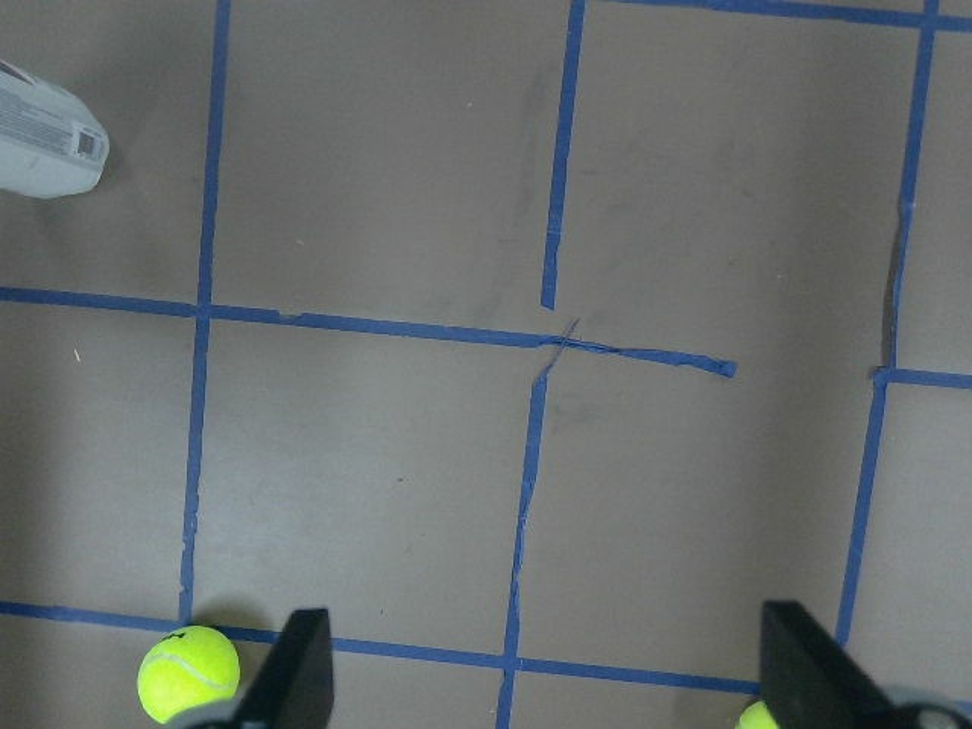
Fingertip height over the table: 0.346 m.
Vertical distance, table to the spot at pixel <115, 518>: 0.000 m.
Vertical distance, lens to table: 0.500 m.
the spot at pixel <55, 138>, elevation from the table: 0.063 m.
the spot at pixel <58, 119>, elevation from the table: 0.058 m.
